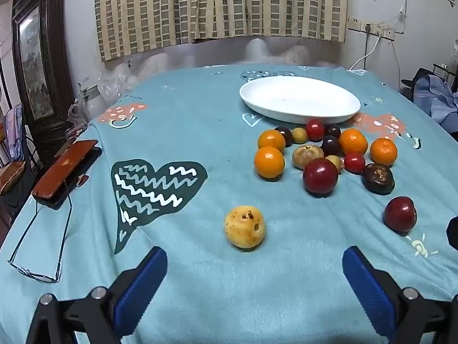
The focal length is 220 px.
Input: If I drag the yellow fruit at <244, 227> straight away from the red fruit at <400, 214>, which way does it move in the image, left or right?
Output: left
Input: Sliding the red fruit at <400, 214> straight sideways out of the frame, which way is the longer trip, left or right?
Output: left
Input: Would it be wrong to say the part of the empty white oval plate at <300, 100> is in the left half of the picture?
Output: yes
